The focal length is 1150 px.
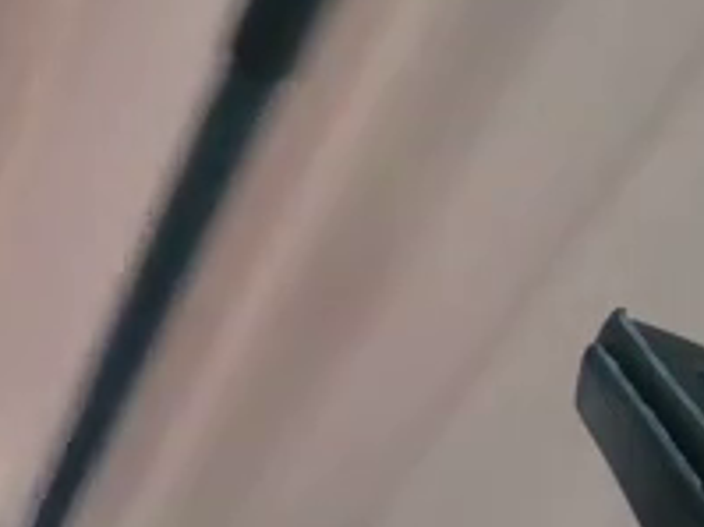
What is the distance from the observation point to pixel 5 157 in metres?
0.790

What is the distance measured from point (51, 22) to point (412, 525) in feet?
1.592

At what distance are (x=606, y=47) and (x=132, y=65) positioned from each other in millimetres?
279

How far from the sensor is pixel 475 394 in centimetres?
85.5

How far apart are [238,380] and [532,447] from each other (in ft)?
0.720

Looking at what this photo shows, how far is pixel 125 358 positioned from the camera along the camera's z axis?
0.443 metres

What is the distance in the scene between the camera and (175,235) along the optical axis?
0.407 metres

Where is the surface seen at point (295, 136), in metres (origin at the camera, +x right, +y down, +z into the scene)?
(-0.038, -0.080, 0.753)

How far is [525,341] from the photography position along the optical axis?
0.823 m

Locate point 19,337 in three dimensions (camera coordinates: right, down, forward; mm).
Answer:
(-261, 57, 882)

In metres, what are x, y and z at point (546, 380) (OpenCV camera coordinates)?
(0.131, 0.083, 0.838)

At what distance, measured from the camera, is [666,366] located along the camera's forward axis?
0.435 ft

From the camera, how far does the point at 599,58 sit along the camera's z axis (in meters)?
0.705

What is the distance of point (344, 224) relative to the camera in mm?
789

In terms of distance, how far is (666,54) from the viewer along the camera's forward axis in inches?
27.65
